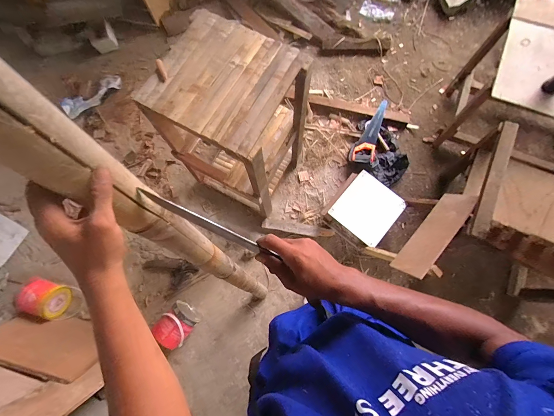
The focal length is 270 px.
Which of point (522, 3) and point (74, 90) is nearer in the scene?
point (522, 3)

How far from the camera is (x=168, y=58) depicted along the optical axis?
88.5 centimetres

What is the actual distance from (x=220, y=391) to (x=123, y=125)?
1555mm

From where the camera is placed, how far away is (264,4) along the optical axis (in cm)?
179.6

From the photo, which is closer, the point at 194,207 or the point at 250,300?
the point at 250,300

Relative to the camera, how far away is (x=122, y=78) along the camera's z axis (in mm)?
1649

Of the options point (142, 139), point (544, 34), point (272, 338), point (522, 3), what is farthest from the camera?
point (142, 139)

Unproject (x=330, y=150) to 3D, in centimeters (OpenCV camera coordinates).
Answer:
(31.7, -33.8, 158.7)

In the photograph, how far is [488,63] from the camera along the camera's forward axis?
1533mm

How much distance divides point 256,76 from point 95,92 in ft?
4.381

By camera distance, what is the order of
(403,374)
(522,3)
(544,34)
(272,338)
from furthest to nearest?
(522,3)
(544,34)
(272,338)
(403,374)

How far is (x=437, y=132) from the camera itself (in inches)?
61.65

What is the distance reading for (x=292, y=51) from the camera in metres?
0.875

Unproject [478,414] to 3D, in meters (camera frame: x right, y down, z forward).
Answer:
(0.138, 0.141, 0.184)

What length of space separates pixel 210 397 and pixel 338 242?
97.1 cm

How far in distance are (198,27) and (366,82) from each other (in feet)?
3.849

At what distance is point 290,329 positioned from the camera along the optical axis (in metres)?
0.490

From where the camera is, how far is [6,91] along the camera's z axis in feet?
0.693

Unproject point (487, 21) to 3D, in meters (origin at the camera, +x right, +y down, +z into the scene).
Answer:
(1.390, -1.227, 1.736)

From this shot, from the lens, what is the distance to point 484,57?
1548 mm

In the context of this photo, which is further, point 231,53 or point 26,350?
point 26,350

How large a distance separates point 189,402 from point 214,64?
144.5 centimetres

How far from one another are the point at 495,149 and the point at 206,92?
1.071 m
